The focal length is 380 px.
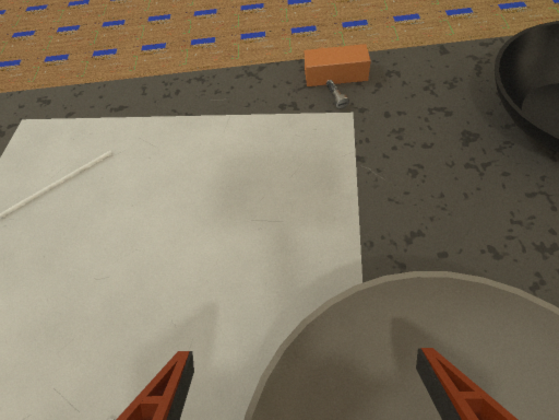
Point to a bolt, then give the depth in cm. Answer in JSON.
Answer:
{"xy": [339, 98], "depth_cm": 30.0}

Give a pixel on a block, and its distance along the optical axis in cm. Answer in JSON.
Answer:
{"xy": [336, 65], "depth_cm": 30.8}

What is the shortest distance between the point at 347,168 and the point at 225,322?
5.32 inches

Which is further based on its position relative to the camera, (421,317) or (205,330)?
(205,330)

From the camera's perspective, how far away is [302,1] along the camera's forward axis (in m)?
1.936

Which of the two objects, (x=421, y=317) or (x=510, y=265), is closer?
(x=421, y=317)

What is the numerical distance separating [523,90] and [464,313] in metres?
0.200

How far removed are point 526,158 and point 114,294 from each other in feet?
0.959

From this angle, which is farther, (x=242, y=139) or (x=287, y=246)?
(x=242, y=139)

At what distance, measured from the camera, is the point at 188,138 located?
306mm

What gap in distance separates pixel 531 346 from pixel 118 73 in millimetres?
1924

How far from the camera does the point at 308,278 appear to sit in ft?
0.770

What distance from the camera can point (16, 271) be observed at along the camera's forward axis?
0.837ft

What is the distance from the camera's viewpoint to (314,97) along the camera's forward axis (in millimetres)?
318

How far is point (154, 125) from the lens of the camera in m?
0.317

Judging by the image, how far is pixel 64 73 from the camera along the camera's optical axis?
1794mm

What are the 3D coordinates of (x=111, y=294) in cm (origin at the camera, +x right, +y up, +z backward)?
(-10.5, -5.3, -24.0)

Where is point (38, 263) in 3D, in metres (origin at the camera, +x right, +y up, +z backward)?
(-0.162, -0.036, -0.257)

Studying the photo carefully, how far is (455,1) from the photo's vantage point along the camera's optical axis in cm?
182.3
